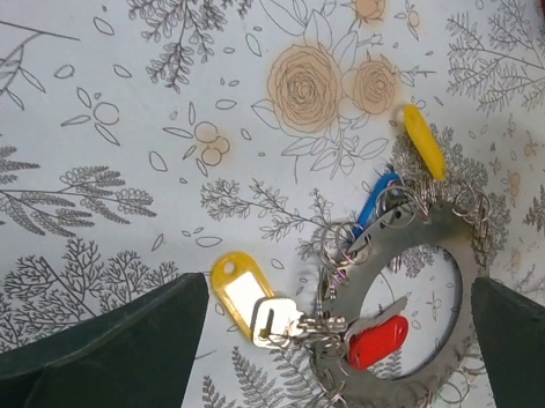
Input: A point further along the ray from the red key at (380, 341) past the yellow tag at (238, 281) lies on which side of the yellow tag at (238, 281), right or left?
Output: left
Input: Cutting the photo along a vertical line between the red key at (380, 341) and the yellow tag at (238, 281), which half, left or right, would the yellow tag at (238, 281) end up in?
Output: left
